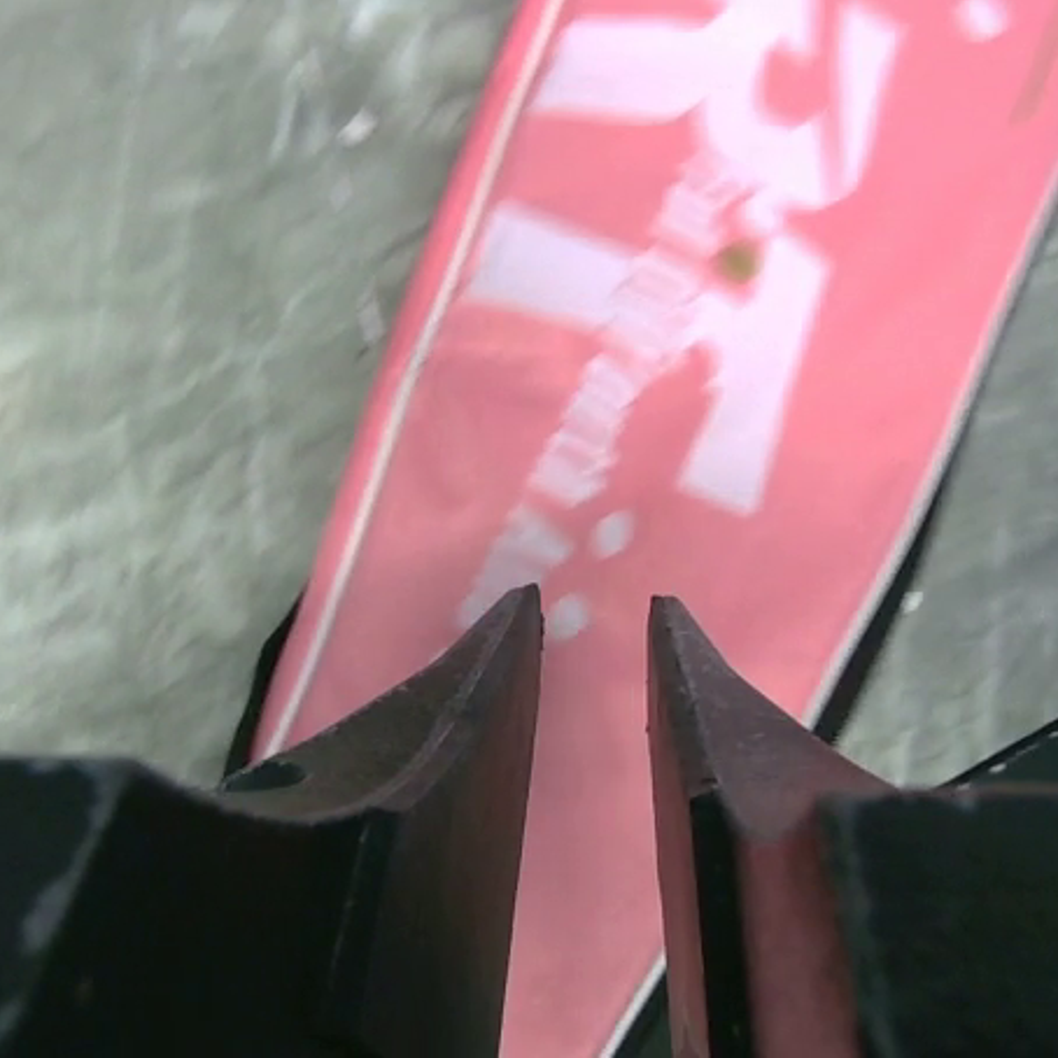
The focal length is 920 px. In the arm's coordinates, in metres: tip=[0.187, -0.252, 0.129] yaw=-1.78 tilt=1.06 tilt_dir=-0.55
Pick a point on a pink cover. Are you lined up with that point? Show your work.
Pink cover: at (760, 171)
Spot straight below the gripper: (422, 600)
Gap right in the picture ≈ 0.094 m
Gap up in the picture ≈ 0.128 m
Picture right, in the arm's axes = (cos(yaw), sin(yaw)) = (cos(-1.78), sin(-1.78)) = (-0.208, -0.978)
Picture up, in the arm's axes = (-sin(yaw), cos(yaw)) = (0.978, -0.208)
Move = gap right × picture right + gap up × picture up = 0.094 × (-0.208, -0.978) + 0.128 × (0.978, -0.208) = (0.106, -0.119) m
New position = tip + move = (0.187, -0.252) + (0.106, -0.119) = (0.293, -0.371) m
Length of the move = √(0.106² + (-0.119)²) = 0.159 m
Lined up (within 0.02 m)? 0.159 ≥ 0.02, so no
